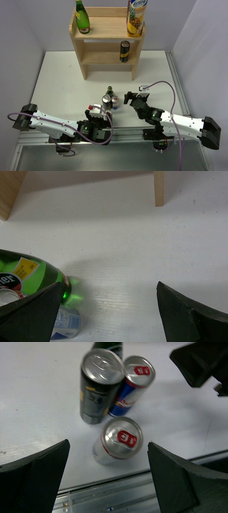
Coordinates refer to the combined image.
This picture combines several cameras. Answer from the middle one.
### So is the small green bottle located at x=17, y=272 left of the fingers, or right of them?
Left.

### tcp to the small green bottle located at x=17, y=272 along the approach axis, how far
About 38mm.

